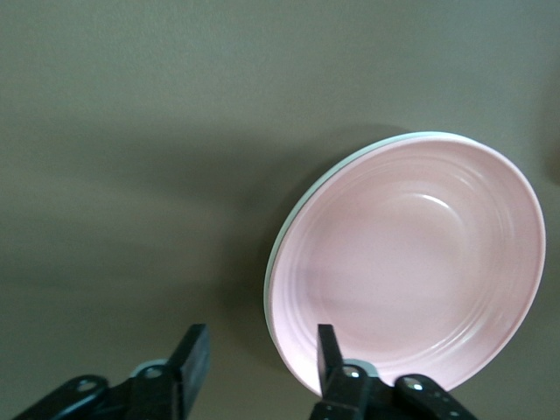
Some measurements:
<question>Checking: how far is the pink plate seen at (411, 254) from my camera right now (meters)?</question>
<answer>Roughly 0.25 m</answer>
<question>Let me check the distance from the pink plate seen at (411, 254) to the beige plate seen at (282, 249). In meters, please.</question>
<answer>Roughly 0.10 m</answer>
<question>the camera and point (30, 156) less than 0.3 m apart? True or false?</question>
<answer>True</answer>
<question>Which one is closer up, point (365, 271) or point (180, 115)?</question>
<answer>Point (180, 115)</answer>
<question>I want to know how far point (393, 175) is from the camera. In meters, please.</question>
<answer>Roughly 0.22 m</answer>
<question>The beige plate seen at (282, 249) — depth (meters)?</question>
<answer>Roughly 0.20 m</answer>
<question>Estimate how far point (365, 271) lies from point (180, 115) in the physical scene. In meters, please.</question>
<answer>Roughly 0.16 m</answer>
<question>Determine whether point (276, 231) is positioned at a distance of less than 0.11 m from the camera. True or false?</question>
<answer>False</answer>
